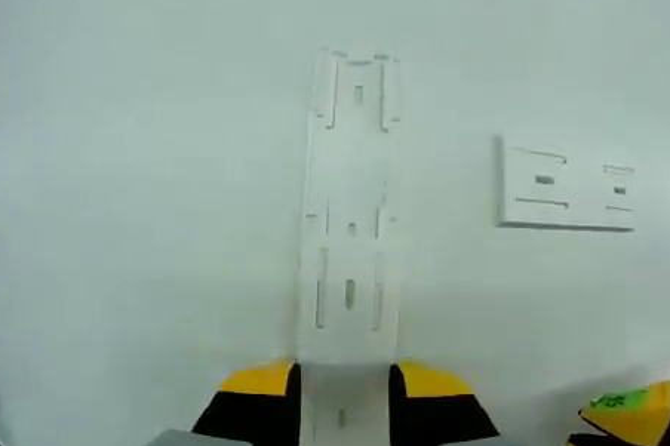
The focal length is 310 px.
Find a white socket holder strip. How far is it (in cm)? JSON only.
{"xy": [349, 301], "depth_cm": 12.2}
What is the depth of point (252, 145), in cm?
12.5
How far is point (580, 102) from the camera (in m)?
0.12
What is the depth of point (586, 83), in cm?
12.4
